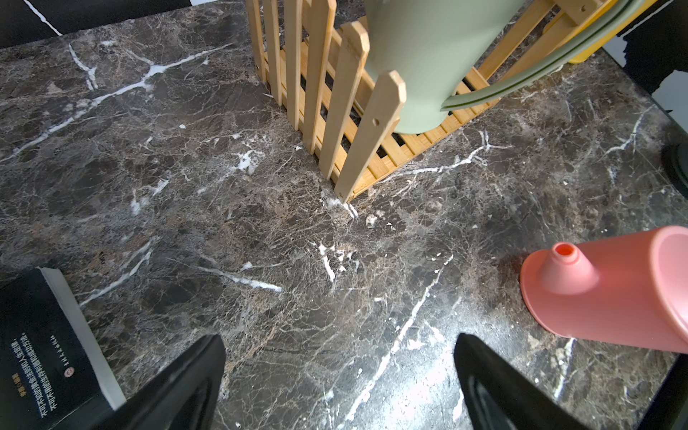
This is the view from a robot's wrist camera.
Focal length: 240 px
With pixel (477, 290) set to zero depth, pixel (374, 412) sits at -0.05 m.
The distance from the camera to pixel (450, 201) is 0.31 m.
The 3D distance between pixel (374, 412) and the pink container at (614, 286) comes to 0.23 m.
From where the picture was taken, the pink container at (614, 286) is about 0.20 m away.
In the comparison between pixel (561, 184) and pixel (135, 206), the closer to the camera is pixel (135, 206).
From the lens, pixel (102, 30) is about 0.30 m away.
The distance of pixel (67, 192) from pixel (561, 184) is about 0.61 m.
